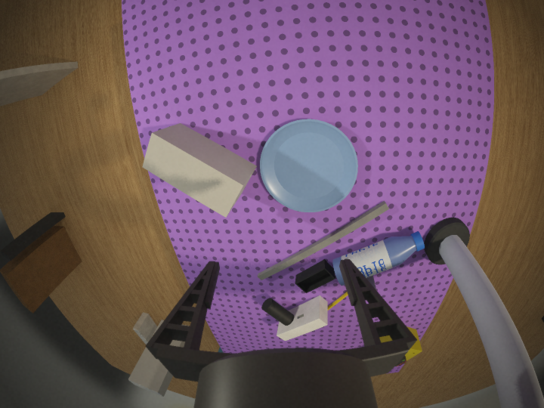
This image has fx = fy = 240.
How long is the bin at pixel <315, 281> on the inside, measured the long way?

about 60 mm

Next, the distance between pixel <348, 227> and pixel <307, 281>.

about 141 mm

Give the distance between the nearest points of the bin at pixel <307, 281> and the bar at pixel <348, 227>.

about 27 mm

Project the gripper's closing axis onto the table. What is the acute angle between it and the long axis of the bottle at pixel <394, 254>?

about 30°

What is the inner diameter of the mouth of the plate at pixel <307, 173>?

about 130 mm

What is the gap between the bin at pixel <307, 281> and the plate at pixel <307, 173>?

about 100 mm

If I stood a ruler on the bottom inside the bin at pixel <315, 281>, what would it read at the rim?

about 21 mm

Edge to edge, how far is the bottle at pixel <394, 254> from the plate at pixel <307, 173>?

about 87 mm

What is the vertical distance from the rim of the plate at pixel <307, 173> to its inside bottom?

about 7 mm

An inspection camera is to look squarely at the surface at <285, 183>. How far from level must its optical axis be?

about 89°

